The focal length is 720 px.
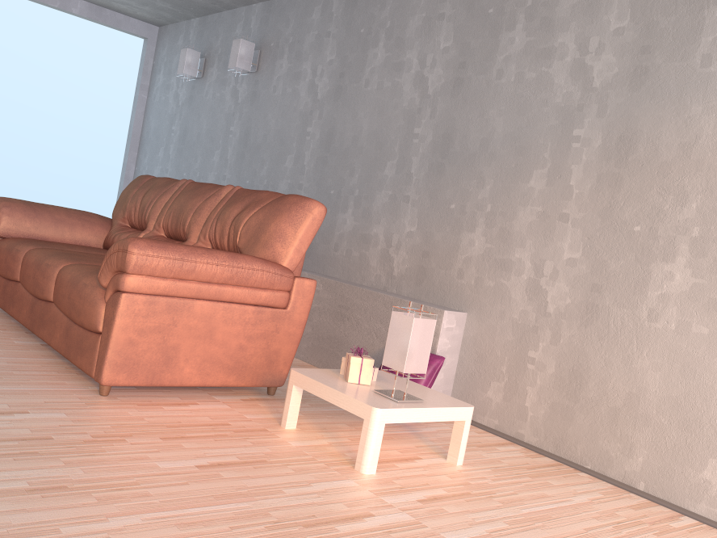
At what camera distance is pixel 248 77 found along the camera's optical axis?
220 inches

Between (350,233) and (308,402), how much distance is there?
138 centimetres

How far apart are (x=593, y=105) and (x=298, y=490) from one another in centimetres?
218

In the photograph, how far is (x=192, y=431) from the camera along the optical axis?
2.62 m

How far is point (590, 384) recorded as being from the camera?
124 inches

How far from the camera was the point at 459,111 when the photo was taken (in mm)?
3898

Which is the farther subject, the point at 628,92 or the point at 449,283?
the point at 449,283

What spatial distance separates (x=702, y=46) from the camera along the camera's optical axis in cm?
295

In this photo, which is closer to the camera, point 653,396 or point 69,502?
point 69,502

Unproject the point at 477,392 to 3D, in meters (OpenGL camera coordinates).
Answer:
(0.59, -0.62, -3.60)

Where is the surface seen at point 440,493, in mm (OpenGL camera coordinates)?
(282, -775, -2475)

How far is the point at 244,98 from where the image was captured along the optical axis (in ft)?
18.4

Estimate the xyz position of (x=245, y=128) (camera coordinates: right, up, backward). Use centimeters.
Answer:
(-88, 110, -555)

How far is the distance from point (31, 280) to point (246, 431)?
1.54 m

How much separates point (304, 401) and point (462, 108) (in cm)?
177

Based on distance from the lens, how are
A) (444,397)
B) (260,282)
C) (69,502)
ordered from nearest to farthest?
(69,502) < (444,397) < (260,282)

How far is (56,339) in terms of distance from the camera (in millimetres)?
3226

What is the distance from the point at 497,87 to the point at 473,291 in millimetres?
1057

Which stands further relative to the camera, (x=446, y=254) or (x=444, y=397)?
(x=446, y=254)

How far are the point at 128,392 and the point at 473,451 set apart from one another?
4.89ft

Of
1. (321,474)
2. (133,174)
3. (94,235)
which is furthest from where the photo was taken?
(133,174)

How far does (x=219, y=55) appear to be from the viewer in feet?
19.7

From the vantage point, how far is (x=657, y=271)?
2981 mm
